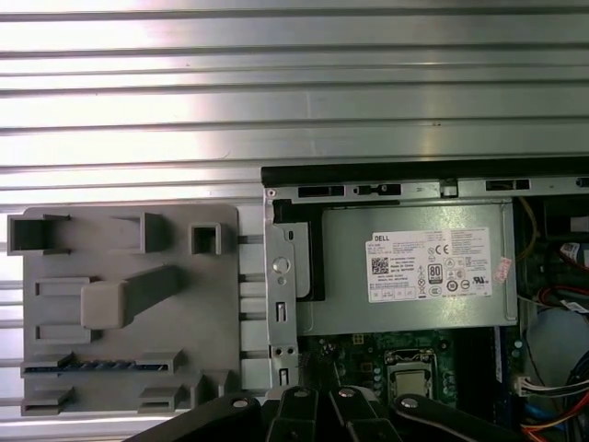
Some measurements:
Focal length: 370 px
The grey power supply has a width of 8 cm.
The longest side of the grey power supply is approximately 11 cm.
The estimated distance from the holder tray at pixel (120, 303) to the grey power supply at pixel (404, 268) is 18 cm.
